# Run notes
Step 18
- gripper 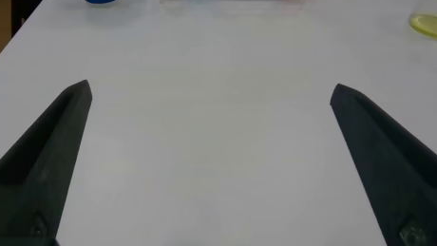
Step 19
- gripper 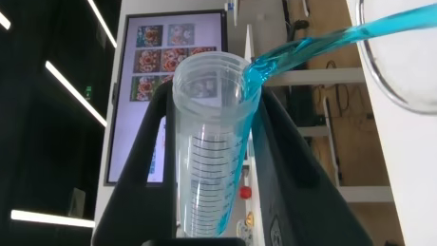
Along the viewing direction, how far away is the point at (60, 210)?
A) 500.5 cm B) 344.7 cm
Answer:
A
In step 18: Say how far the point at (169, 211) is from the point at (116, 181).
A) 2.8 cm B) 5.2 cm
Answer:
B
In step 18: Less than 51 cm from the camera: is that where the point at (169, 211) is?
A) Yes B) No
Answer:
A
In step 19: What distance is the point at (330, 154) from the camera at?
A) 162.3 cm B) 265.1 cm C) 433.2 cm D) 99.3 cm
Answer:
B
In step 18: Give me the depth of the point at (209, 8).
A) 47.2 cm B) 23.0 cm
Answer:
A
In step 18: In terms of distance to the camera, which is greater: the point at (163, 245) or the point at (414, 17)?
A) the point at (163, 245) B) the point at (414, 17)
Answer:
B
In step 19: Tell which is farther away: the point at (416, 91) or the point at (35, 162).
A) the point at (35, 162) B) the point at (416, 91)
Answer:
A
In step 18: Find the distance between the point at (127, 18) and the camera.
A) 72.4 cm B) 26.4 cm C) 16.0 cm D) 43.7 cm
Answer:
D
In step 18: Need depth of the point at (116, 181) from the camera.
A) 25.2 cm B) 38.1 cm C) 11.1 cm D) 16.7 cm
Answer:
A
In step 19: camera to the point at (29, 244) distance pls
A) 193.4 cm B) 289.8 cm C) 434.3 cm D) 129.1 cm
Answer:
C
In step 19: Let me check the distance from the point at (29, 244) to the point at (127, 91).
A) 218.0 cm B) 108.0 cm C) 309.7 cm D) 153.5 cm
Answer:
C
